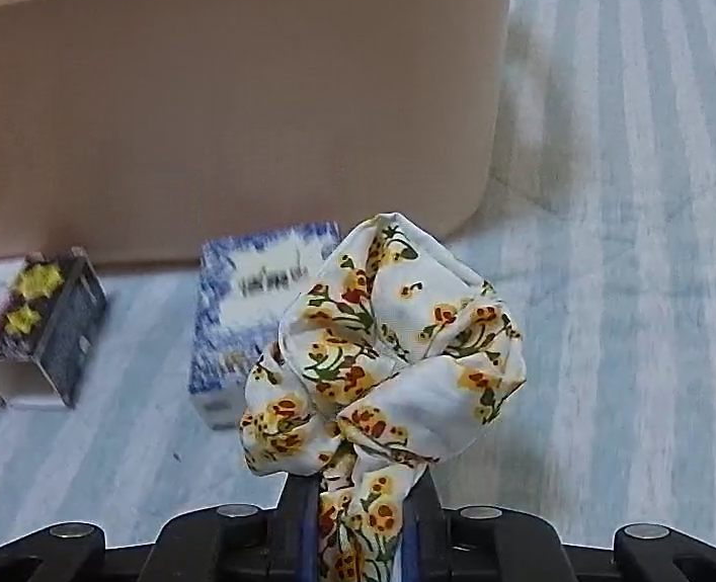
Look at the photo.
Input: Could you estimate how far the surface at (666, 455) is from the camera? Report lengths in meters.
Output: The surface at (666, 455) sits about 0.201 m away.
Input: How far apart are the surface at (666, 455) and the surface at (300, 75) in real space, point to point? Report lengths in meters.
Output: I get 0.152 m.
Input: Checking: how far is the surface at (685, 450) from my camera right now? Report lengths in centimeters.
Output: I'd estimate 20.1 cm.
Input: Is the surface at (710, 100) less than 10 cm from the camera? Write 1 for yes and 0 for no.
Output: 0
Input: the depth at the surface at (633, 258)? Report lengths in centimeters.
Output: Approximately 25.5 cm.
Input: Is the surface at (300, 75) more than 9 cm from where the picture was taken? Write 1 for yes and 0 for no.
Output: 1
